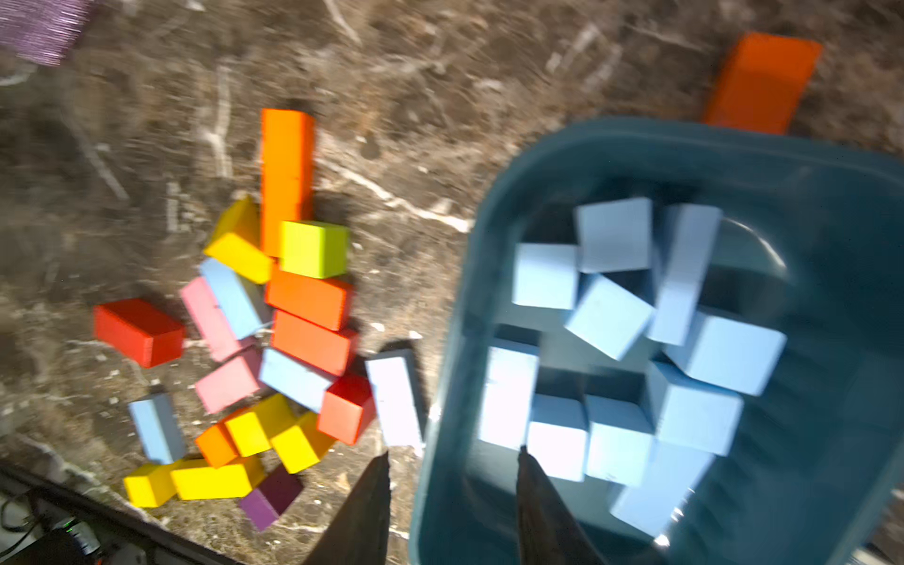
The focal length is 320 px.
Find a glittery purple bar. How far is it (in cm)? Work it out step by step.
Pixel: (268, 501)
Edges: (260, 484), (284, 511)
Apparent span = sqrt((284 - 260)**2 + (511 - 484)**2) = 36 px
True span ~ 2.8 cm
Distance from the camera = focal length * true span / apparent span = 320 * 2.8 / 36 = 24.9 cm
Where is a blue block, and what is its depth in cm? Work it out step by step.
Pixel: (152, 410)
Edges: (147, 397), (170, 464)
Apparent span = sqrt((170 - 147)**2 + (464 - 397)**2) = 71 px
True span ~ 6.2 cm
Distance from the camera = focal length * true span / apparent span = 320 * 6.2 / 71 = 27.9 cm
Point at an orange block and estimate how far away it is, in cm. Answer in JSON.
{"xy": [767, 71], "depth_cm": 13.8}
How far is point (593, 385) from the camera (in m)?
0.193
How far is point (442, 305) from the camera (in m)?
0.212
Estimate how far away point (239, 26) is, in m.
0.213
